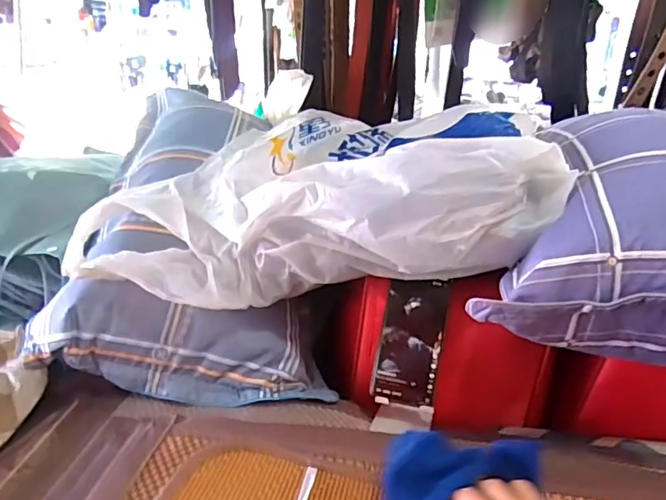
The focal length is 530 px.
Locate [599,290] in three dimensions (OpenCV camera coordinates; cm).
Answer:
(24.8, 3.7, 49.1)

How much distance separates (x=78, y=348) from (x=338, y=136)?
19.22 inches

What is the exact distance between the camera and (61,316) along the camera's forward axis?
611 mm

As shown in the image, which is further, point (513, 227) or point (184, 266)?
point (184, 266)

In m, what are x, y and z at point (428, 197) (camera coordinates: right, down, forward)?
(0.094, -0.052, 0.519)

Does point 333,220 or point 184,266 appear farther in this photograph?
point 184,266

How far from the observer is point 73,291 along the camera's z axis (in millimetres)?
621

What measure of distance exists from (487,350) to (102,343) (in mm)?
459

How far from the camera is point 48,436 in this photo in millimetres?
583

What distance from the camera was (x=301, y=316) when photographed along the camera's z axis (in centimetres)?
80.5

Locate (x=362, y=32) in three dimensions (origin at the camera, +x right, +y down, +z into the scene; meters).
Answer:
(0.057, -0.424, 1.028)

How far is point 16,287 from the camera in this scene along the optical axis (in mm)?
734

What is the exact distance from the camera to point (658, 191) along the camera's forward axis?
0.526m

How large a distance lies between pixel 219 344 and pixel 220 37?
27.76 inches

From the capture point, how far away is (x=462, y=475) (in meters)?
0.444

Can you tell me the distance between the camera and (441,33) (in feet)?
3.385

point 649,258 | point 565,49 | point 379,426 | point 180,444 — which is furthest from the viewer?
point 565,49

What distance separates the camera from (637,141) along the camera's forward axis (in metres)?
0.603

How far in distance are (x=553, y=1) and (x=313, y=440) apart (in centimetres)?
92.8

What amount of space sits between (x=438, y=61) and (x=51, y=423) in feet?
3.016

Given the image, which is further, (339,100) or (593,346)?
(339,100)

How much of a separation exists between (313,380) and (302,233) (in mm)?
215

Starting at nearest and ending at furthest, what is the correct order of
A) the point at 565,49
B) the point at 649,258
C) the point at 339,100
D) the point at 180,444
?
the point at 649,258 → the point at 180,444 → the point at 565,49 → the point at 339,100
